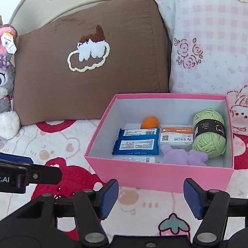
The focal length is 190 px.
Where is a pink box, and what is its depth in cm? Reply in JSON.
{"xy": [160, 175], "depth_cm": 35.4}
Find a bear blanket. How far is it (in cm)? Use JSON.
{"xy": [63, 142], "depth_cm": 54.9}
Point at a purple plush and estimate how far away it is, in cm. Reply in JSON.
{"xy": [183, 157], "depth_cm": 40.2}
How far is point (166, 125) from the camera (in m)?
0.526
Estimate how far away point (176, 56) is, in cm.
42.0
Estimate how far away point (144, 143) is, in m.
0.466
